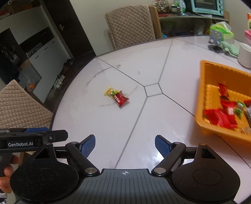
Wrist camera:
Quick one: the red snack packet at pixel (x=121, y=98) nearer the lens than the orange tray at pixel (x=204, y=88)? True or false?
false
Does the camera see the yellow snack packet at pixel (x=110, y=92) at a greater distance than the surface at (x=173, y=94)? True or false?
true
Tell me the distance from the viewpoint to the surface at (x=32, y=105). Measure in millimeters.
733 millimeters or so.
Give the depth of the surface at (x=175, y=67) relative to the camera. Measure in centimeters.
That's 37.1 centimeters.
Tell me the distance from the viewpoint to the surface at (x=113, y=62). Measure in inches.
I'd estimate 19.7 inches.
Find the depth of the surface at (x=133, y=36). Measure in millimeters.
It's 1016 millimeters away.
